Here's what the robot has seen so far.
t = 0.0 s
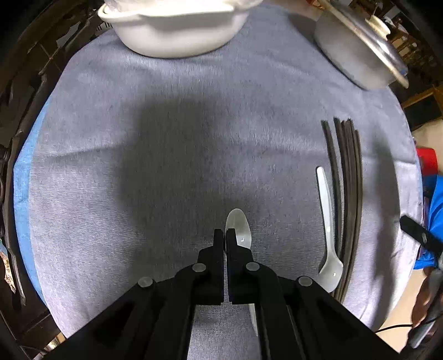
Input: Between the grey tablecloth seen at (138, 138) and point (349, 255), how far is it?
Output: 261 millimeters
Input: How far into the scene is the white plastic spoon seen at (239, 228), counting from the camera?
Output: 134 millimeters
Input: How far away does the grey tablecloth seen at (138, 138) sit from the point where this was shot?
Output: 134 millimeters
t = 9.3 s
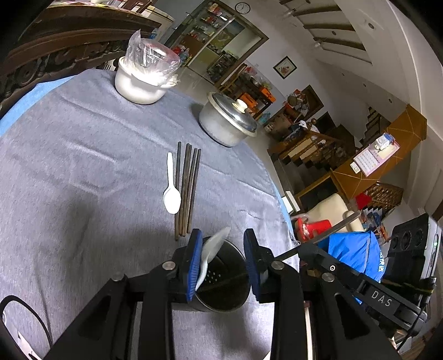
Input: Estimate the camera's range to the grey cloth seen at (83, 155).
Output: 201 millimeters
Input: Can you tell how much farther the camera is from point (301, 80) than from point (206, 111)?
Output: 3221 millimeters
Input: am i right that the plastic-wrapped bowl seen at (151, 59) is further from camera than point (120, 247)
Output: Yep
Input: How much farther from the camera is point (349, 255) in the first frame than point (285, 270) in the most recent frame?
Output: 78 millimeters
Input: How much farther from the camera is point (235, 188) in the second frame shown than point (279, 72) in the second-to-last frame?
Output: 293 millimeters
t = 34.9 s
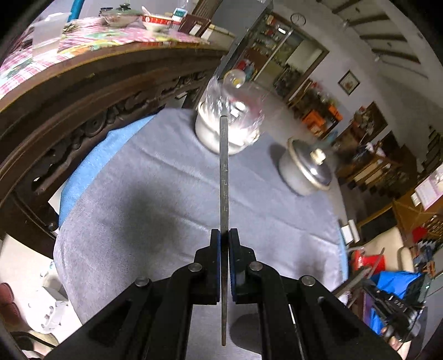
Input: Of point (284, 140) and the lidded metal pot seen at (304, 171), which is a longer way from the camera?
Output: Point (284, 140)
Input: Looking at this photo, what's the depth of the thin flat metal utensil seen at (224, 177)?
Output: 119 millimeters
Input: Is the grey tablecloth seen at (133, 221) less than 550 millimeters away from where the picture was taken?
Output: Yep
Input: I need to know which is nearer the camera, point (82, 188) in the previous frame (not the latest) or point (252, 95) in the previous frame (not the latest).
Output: Point (82, 188) in the previous frame (not the latest)
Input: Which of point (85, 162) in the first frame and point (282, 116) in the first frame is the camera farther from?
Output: Point (282, 116) in the first frame
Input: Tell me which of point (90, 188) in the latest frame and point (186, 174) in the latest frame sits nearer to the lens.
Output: Point (90, 188) in the latest frame
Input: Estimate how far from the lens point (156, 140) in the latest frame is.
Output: 386 millimeters
